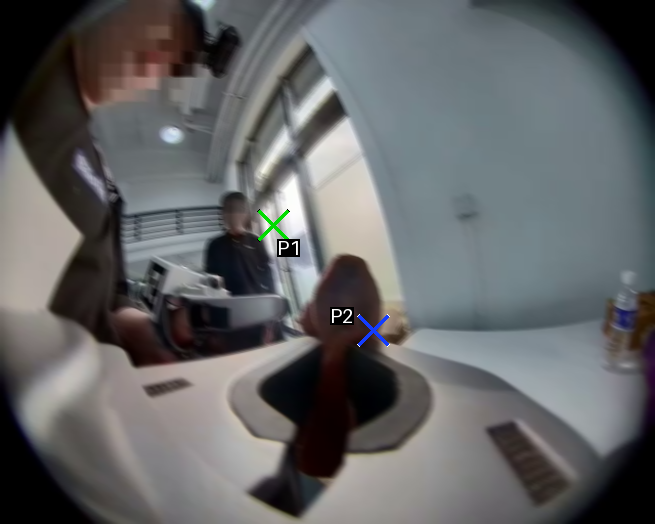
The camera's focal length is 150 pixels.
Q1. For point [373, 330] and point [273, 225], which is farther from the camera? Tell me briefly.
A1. Farther: point [273, 225]

